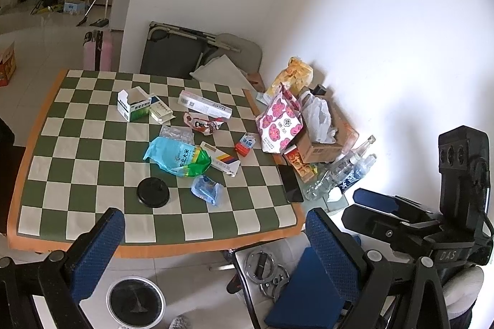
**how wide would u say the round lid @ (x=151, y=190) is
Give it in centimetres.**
It measures about 7.5 cm.

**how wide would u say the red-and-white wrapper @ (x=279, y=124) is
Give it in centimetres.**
It measures about 19.2 cm.

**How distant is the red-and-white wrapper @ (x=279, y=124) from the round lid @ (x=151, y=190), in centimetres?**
My estimate is 42.0 cm.

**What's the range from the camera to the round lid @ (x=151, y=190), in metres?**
I'd say 0.484 m.

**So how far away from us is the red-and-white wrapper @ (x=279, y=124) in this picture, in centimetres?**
About 65.9 cm.

